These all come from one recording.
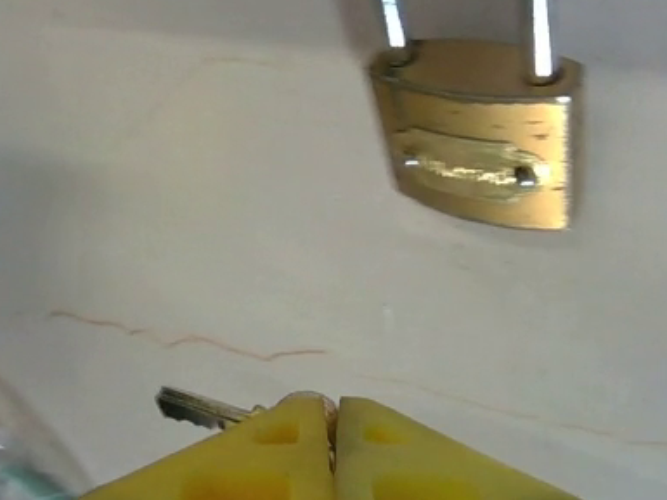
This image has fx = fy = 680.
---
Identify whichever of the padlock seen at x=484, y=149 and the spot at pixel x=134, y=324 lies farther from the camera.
spot at pixel x=134, y=324
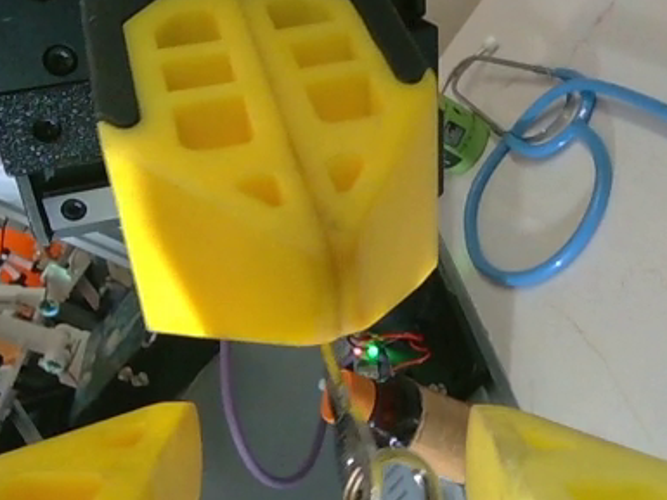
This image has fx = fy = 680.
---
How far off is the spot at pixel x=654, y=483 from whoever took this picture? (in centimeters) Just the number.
7.3
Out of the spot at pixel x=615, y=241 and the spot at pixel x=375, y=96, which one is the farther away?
spot at pixel x=615, y=241
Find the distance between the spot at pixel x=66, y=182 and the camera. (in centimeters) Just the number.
15.9
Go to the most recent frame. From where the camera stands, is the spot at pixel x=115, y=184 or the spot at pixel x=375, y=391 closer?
spot at pixel x=115, y=184
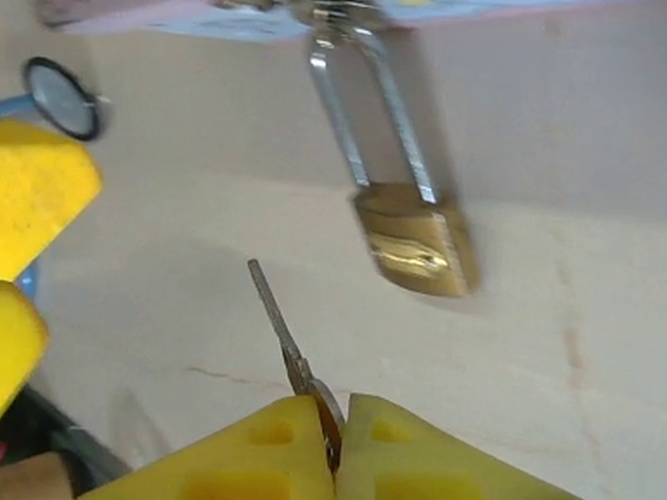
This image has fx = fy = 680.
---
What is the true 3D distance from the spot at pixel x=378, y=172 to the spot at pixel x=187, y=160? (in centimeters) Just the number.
10.2
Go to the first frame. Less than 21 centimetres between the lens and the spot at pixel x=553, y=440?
Yes
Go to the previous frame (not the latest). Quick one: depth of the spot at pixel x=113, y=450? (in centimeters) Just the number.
7.8
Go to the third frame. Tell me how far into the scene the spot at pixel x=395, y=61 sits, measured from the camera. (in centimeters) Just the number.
18.7
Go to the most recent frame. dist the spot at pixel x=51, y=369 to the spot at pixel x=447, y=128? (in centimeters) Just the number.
30.9
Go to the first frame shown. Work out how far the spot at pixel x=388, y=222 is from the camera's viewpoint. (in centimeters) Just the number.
12.9
